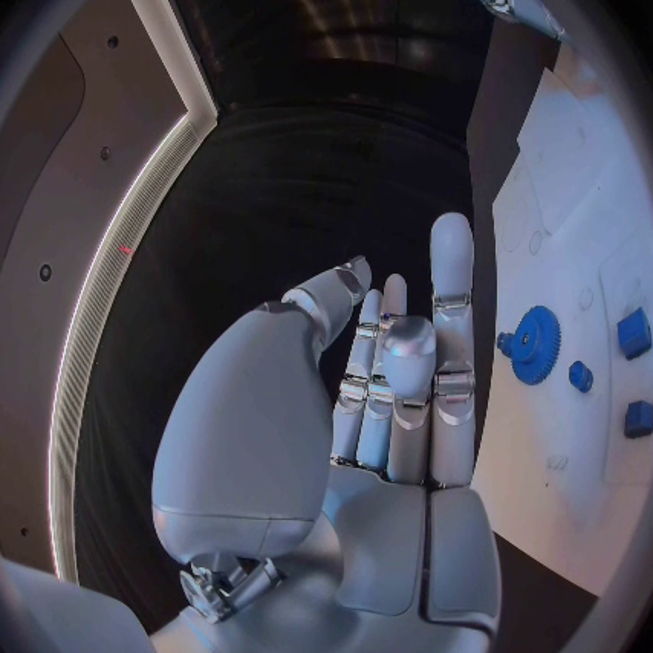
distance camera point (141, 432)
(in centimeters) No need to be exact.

58 centimetres.

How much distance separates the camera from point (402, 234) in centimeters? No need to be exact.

60 centimetres.

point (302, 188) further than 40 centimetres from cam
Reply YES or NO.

YES.

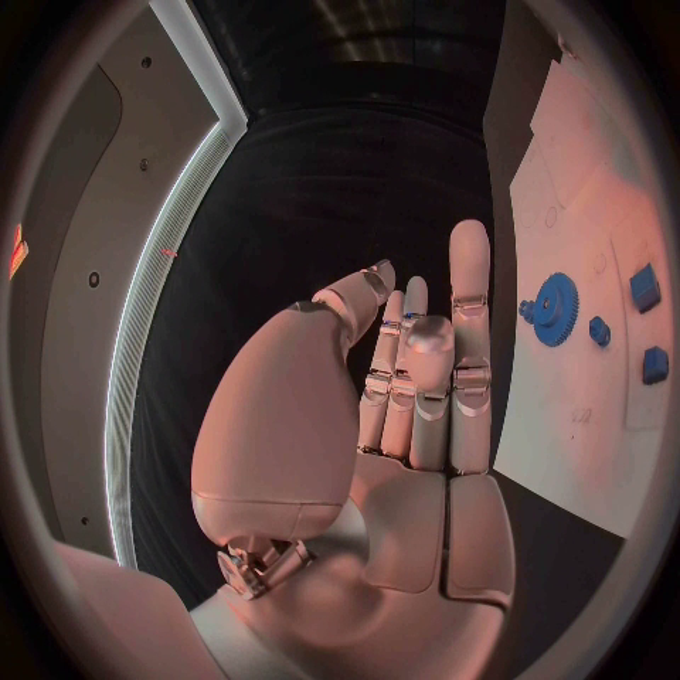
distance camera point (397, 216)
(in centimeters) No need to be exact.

57 centimetres.

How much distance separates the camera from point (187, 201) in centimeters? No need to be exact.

85 centimetres.

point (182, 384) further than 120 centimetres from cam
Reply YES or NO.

NO.

